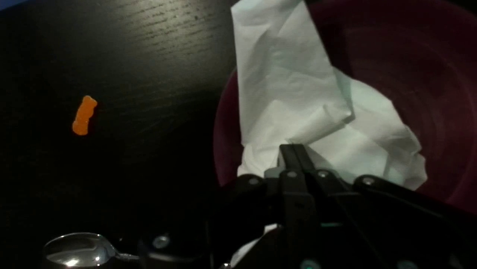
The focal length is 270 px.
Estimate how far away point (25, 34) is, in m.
0.220
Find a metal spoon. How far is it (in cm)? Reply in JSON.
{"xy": [80, 249], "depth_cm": 23.5}
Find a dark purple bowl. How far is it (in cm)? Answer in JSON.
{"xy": [439, 108], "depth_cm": 17.3}
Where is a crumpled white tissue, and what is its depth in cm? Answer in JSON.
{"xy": [286, 89], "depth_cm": 16.7}
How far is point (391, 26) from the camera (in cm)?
16.7
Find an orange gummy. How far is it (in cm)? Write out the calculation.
Position in the image: (84, 116)
Endpoints: (77, 135), (90, 96)
Span in the image = sqrt((90 - 77)^2 + (135 - 96)^2) = 41 px
Actual span ≈ 3.6 cm
Distance from the camera = focal length * actual span / span in the image = 270 * 3.6 / 41 = 23.7 cm
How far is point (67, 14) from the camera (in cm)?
21.0
